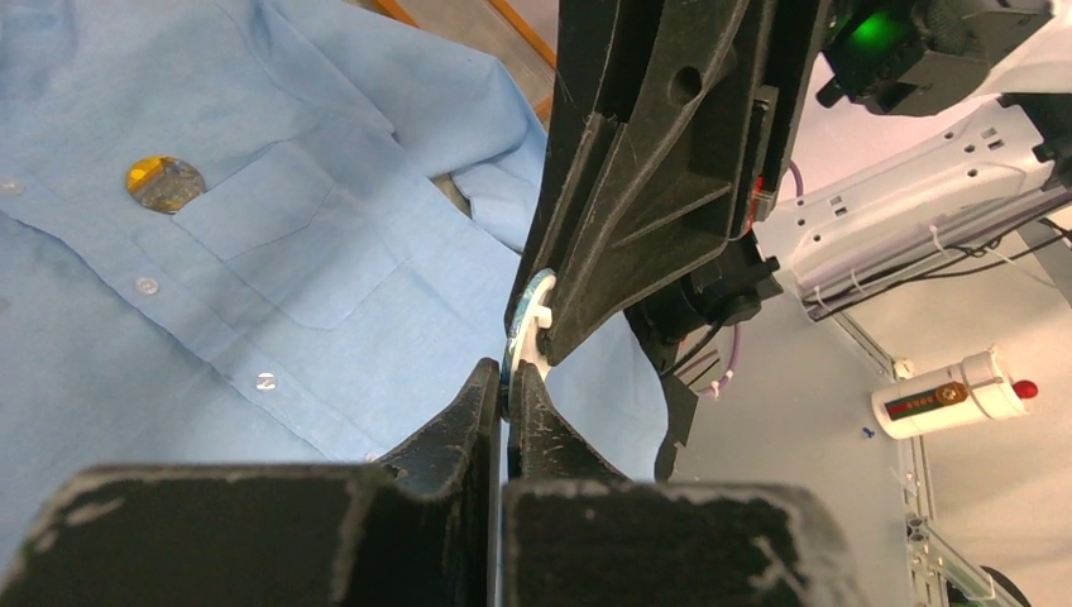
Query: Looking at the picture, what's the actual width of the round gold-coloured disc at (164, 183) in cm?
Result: 4.3
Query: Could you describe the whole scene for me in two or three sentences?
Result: A light blue shirt with a chest pocket is spread out, with a shiny round gold and silver item lying on it near the pocket. Dark, worn gripper fingers come in from the bottom and the top and meet at a thin blue-and-white piece. On the right are white machine parts, cables and a white cylindrical container with a red tip.
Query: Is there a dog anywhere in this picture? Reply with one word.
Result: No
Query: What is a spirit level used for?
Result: A spirit level is used to check whether a surface is perfectly horizontal or vertical.
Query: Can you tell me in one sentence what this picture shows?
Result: Black robot grippers meet around a thin, curved blue-and-white item above a light blue buttoned garment laid out flat.
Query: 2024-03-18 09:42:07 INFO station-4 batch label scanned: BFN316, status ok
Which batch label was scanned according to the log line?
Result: The scanned batch label was BFN316.
